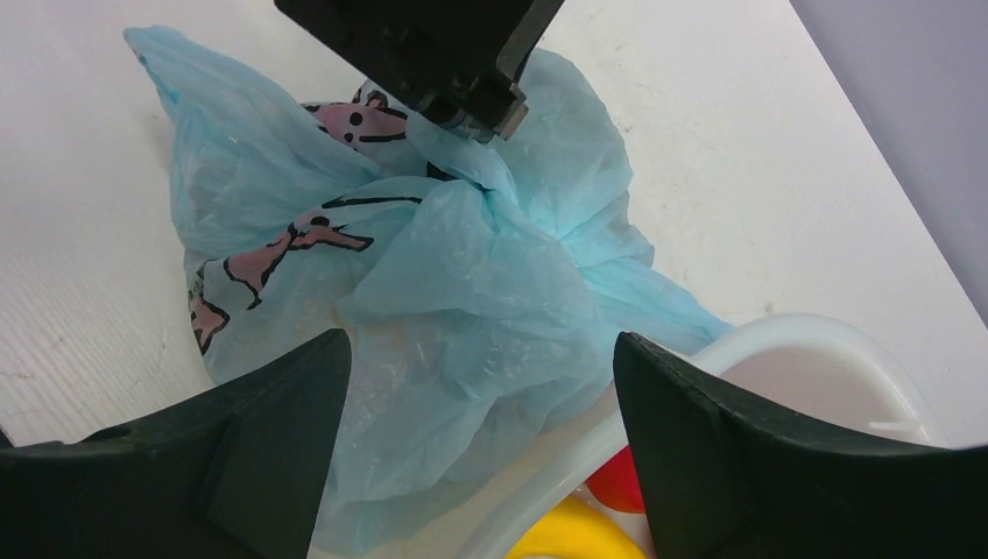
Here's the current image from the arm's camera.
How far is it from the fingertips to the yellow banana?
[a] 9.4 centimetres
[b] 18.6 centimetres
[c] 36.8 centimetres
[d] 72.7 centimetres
b

